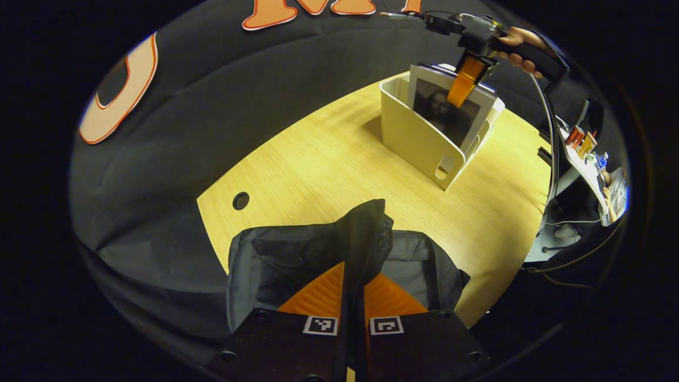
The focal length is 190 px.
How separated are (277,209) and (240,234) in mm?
121

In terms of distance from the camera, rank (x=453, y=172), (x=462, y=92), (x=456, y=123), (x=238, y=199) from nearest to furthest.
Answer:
1. (x=462, y=92)
2. (x=456, y=123)
3. (x=453, y=172)
4. (x=238, y=199)

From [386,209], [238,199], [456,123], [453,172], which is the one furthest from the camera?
[238,199]

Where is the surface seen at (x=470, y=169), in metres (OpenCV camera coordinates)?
(0.348, -0.067, 0.405)

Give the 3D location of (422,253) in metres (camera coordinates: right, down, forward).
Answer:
(0.151, 0.130, 0.298)

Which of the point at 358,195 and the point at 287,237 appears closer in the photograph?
the point at 287,237

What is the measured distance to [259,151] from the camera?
530 mm

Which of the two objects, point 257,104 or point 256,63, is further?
point 257,104

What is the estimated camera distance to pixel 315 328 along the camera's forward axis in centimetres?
6.0

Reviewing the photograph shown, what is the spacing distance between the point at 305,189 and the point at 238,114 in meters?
0.287

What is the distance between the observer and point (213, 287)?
40.9cm

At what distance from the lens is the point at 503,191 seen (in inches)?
14.11

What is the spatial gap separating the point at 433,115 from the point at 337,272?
34.3 centimetres

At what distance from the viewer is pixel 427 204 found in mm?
378

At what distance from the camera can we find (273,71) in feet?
1.134

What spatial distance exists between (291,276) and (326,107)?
1.931ft

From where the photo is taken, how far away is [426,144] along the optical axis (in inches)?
13.18

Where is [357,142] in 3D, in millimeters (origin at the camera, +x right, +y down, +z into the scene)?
(49, -151, 494)

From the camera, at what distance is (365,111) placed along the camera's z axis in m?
0.558

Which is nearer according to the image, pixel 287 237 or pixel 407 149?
pixel 287 237

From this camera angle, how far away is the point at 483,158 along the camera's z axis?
414 millimetres

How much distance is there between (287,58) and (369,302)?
52.6 cm

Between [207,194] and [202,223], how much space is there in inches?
4.45
